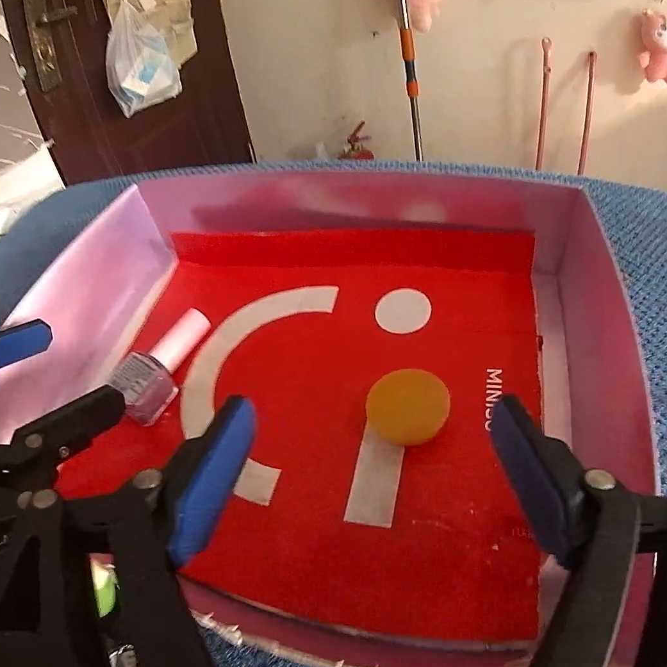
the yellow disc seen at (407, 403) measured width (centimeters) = 3.7
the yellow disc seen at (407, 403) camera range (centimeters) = 17.0
